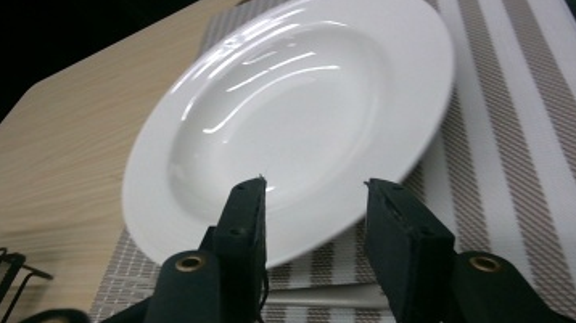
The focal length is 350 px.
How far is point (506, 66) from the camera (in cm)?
18.4
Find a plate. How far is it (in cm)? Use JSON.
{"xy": [306, 106], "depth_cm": 23.7}
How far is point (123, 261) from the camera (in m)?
0.247
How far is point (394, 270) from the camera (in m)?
0.080
